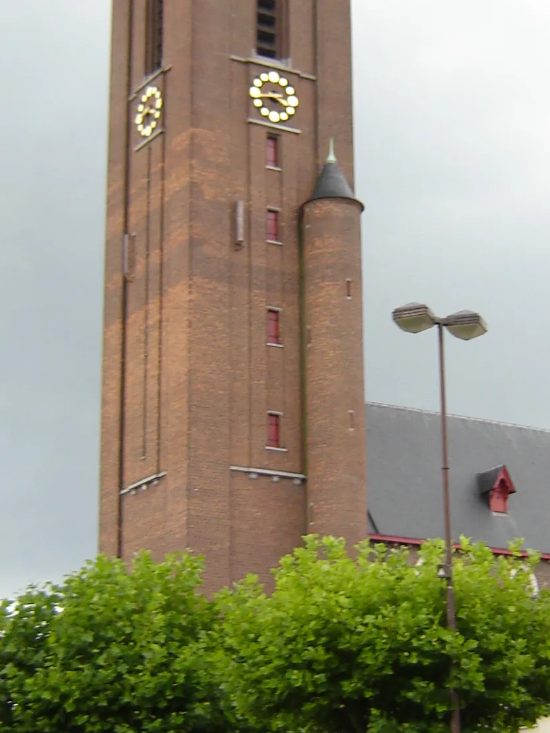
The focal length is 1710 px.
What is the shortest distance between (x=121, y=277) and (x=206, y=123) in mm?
7261

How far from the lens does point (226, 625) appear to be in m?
32.4

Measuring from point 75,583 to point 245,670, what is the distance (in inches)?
213

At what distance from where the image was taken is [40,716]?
32.4 meters

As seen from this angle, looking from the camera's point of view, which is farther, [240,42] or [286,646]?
[240,42]

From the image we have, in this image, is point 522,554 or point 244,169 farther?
point 244,169

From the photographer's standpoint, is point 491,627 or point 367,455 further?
point 367,455

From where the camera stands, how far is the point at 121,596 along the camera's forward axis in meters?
33.5

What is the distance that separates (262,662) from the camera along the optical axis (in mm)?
29729

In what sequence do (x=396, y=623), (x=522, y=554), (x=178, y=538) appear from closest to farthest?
1. (x=396, y=623)
2. (x=522, y=554)
3. (x=178, y=538)

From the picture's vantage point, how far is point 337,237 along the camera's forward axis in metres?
63.9

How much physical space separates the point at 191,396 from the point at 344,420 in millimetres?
5663

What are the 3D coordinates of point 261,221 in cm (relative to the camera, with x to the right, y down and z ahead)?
(-49, -546, 6431)

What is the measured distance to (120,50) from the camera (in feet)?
232

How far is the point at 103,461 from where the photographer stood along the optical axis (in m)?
65.4

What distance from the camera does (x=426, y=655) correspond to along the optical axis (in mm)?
28364

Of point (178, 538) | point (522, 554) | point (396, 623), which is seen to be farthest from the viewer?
point (178, 538)

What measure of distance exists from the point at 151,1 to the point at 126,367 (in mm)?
15461

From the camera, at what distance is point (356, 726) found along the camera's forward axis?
1180 inches

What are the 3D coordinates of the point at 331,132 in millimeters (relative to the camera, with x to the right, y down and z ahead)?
(2219, -9221, 67299)

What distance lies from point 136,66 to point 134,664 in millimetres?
41352

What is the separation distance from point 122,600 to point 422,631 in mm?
7320

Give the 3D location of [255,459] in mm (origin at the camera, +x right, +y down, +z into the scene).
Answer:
(-674, 3330, 61626)
